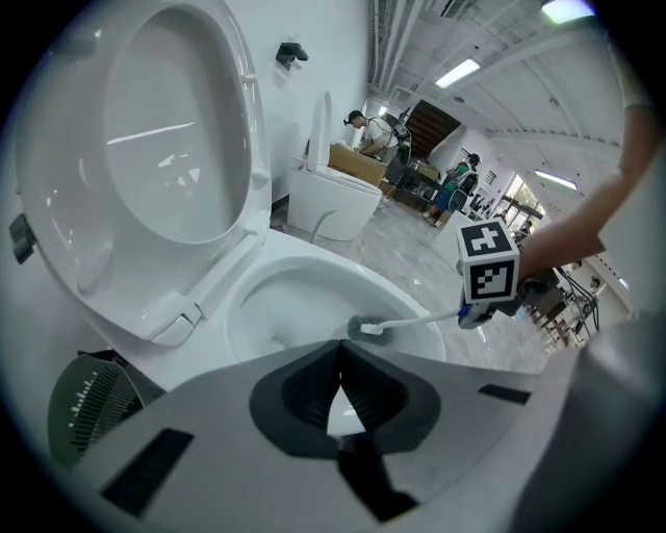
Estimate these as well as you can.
Query: Tell me the distance from the camera to the point at (x=265, y=335).
A: 0.387 meters
B: 0.211 meters
C: 0.063 meters
D: 0.115 meters
Result: A: 0.387 meters
Query: Tell me the distance from the camera to the point at (x=392, y=207).
A: 8.339 meters
B: 4.874 meters
C: 14.266 meters
D: 2.849 meters
Result: D: 2.849 meters
Query: Tell me the distance from the camera to the point at (x=212, y=162).
A: 0.124 meters
B: 0.190 meters
Result: B: 0.190 meters
Query: Tell me the distance from the camera to the point at (x=313, y=127).
A: 0.376 meters
B: 0.742 meters
Result: B: 0.742 meters
Query: Tell me the distance from the camera to the point at (x=298, y=373).
A: 0.187 meters
B: 0.064 meters
C: 0.109 meters
Result: B: 0.064 meters
Query: Tell me the distance from the camera to the point at (x=428, y=184).
A: 3.199 meters
B: 1.782 meters
C: 0.993 meters
D: 0.553 meters
Result: A: 3.199 meters
Query: Give me the range from the camera to the point at (x=229, y=314).
A: 1.203 meters
B: 0.372 meters
C: 0.207 meters
D: 0.669 meters
Result: C: 0.207 meters
